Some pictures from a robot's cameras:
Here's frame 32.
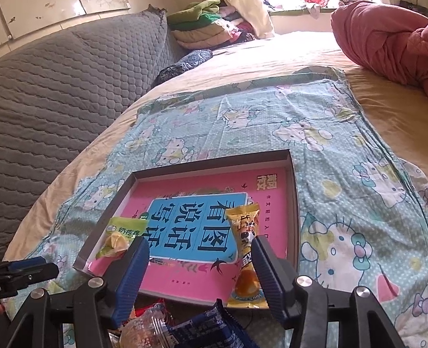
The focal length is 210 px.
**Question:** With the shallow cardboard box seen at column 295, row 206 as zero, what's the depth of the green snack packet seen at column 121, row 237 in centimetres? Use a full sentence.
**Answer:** The depth of the green snack packet seen at column 121, row 237 exceeds that of the shallow cardboard box seen at column 295, row 206 by 4.7 cm.

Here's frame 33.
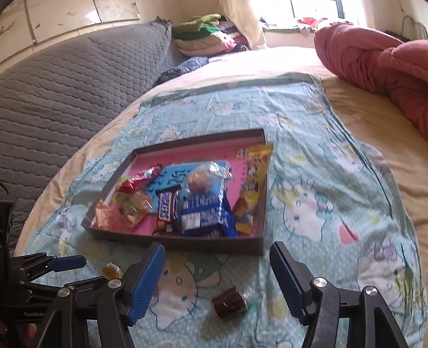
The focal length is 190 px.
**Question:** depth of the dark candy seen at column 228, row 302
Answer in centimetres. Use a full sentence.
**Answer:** In camera coordinates, the dark candy seen at column 228, row 302 has a depth of 14.0 cm.

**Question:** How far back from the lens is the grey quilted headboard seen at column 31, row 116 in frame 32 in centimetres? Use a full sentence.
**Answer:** Along the camera's viewing axis, the grey quilted headboard seen at column 31, row 116 in frame 32 is 53.4 cm out.

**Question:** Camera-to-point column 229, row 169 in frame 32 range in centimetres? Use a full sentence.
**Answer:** From the lens, point column 229, row 169 in frame 32 is about 34.7 cm away.

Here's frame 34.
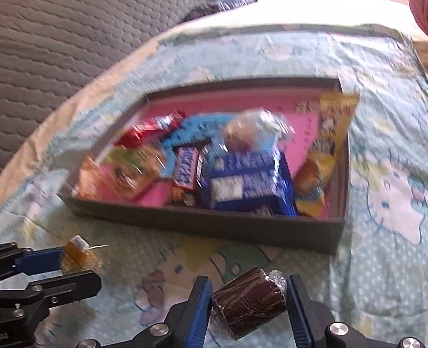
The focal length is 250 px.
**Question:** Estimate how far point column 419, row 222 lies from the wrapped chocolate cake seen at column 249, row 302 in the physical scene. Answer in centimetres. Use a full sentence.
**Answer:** The actual distance between the wrapped chocolate cake seen at column 249, row 302 and point column 419, row 222 is close to 15.9 cm.

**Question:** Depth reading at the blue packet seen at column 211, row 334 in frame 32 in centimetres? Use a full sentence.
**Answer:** The image puts the blue packet seen at column 211, row 334 in frame 32 at a depth of 13.5 cm.

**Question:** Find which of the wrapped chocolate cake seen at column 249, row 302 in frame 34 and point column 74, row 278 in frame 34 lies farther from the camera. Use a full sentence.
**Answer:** Of the wrapped chocolate cake seen at column 249, row 302 in frame 34 and point column 74, row 278 in frame 34, the more distant from the viewpoint is point column 74, row 278 in frame 34.

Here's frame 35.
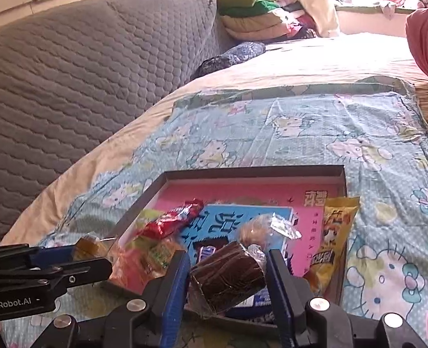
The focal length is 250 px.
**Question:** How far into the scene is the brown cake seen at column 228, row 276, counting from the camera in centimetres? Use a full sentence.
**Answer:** The estimated depth of the brown cake seen at column 228, row 276 from the camera is 9.9 cm.

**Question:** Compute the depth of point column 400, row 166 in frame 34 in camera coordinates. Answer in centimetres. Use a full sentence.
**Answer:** Judging by eye, point column 400, row 166 in frame 34 is 18.9 cm from the camera.

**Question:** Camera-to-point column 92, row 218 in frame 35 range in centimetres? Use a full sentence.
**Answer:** The distance from the camera to point column 92, row 218 in frame 35 is 42.9 cm.

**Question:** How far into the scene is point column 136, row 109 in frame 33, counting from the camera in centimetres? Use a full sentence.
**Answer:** The distance from the camera to point column 136, row 109 in frame 33 is 78.2 cm.

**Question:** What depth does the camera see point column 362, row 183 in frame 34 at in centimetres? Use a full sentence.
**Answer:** Point column 362, row 183 in frame 34 appears at a camera distance of 18.3 cm.

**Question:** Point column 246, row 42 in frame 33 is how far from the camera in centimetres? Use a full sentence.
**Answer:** Looking through the camera, point column 246, row 42 in frame 33 is about 185.5 cm away.

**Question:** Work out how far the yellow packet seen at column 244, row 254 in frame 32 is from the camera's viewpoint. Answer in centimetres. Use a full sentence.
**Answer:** The yellow packet seen at column 244, row 254 in frame 32 is at a depth of 19.1 cm.

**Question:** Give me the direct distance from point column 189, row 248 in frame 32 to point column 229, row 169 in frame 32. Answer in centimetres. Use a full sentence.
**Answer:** Measured in 3D, the distance from point column 189, row 248 in frame 32 to point column 229, row 169 in frame 32 is 14.8 cm.

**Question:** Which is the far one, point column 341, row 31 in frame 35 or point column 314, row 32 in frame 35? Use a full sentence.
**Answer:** Between point column 341, row 31 in frame 35 and point column 314, row 32 in frame 35, the one lying at greater depth is point column 341, row 31 in frame 35.

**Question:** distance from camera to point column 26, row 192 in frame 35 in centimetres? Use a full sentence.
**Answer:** Point column 26, row 192 in frame 35 sits 57.5 cm from the camera.

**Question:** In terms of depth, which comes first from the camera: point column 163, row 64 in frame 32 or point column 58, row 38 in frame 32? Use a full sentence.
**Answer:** Depth-wise, of point column 163, row 64 in frame 32 and point column 58, row 38 in frame 32, the nearer is point column 58, row 38 in frame 32.

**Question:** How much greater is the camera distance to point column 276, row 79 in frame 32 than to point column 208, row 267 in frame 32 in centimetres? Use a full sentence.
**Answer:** From the camera, point column 276, row 79 in frame 32 is more distant than point column 208, row 267 in frame 32 by 36.2 cm.

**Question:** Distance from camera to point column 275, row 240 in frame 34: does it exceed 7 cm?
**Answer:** Yes.

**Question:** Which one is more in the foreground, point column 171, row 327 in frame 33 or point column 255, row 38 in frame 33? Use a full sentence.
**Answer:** Looking at point column 171, row 327 in frame 33 and point column 255, row 38 in frame 33, what sits nearer the lens is point column 171, row 327 in frame 33.

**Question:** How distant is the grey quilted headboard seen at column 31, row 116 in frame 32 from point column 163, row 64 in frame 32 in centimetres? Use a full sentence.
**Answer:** The 3D distance between point column 163, row 64 in frame 32 and the grey quilted headboard seen at column 31, row 116 in frame 32 comes to 101.1 cm.

